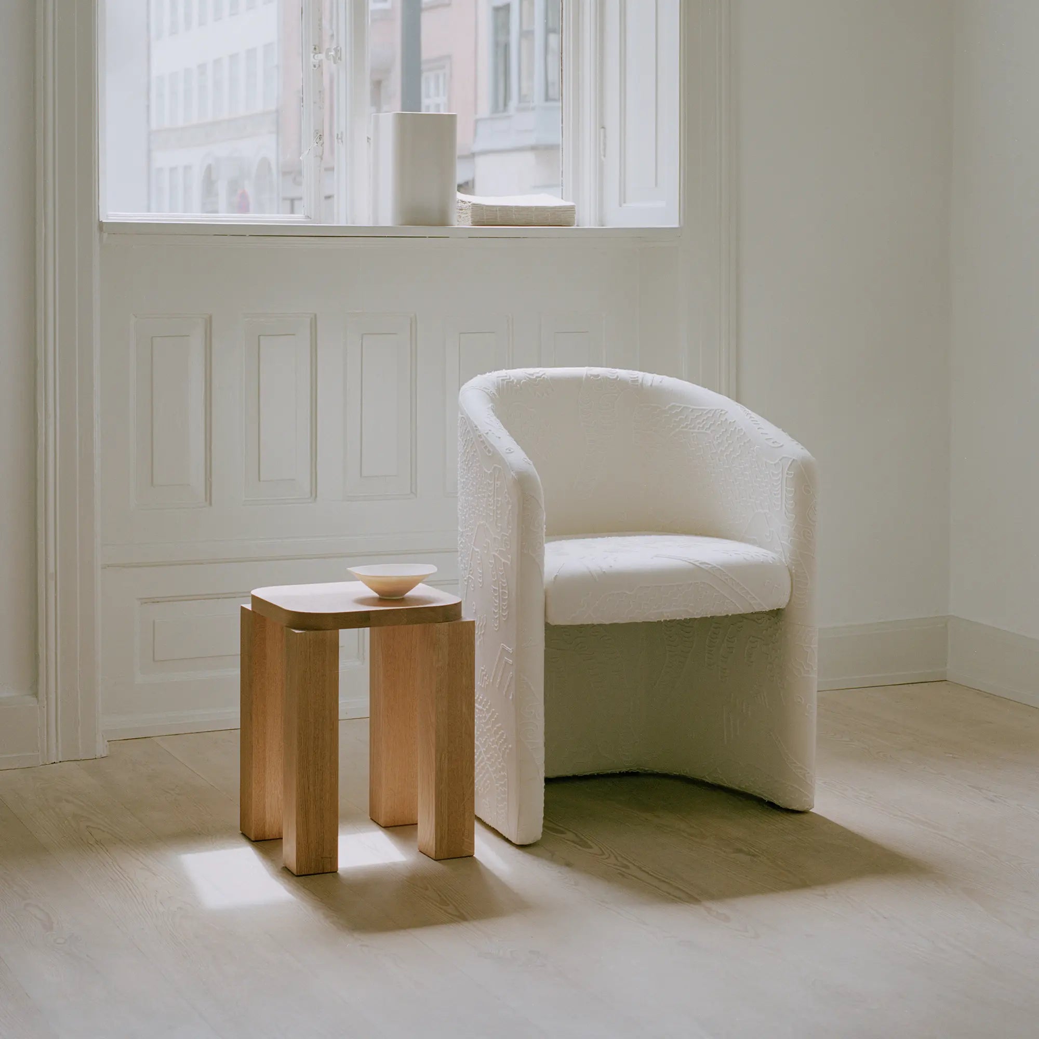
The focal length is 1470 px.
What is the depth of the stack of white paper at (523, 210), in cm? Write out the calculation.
Opposite edges: (456, 210), (575, 210)
Actual size ≈ 26.6 cm
Apparent size = 575 - 456 = 119 px
Distance from the camera = focal length * actual size / apparent size = 1470 * 26.6 / 119 = 328.6 cm
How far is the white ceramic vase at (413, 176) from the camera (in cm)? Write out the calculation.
Opposite edges: (413, 112), (413, 225)
Actual size ≈ 24.8 cm
Apparent size = 225 - 112 = 113 px
Distance from the camera = focal length * actual size / apparent size = 1470 * 24.8 / 113 = 322.6 cm
